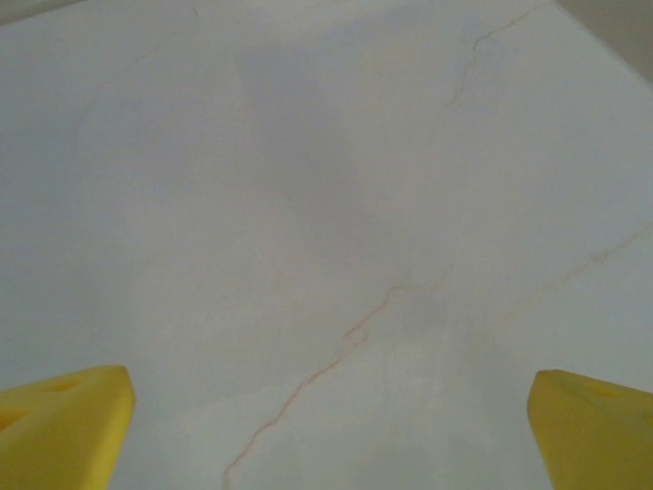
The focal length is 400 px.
Give me the range from the camera to point (546, 363).
~16 cm.
What's the depth of point (176, 136) in this frame?
~26 cm.
What's the camera's distance to point (569, 103)?
~23 cm.
In this picture, how far from the camera is point (154, 208)?
~23 cm.
